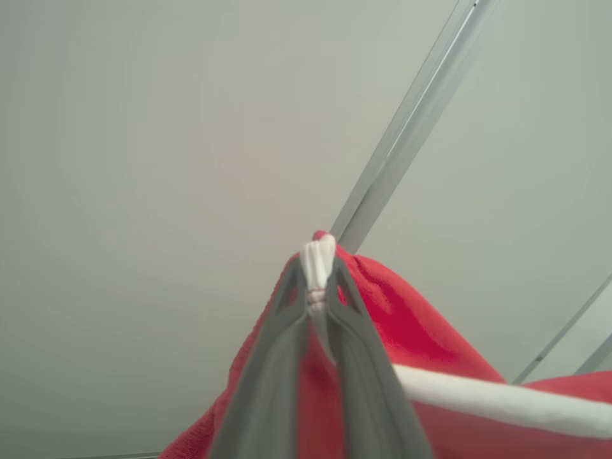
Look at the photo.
- depth of pixel (48, 145): 34 centimetres
- closest to lens, pixel (148, 255) or pixel (9, 94): pixel (9, 94)
- depth of pixel (11, 182): 34 centimetres
- pixel (230, 145) camera distance: 42 centimetres
- camera-to-pixel (285, 185) distance: 48 centimetres
- pixel (561, 134) depth estimate: 60 centimetres
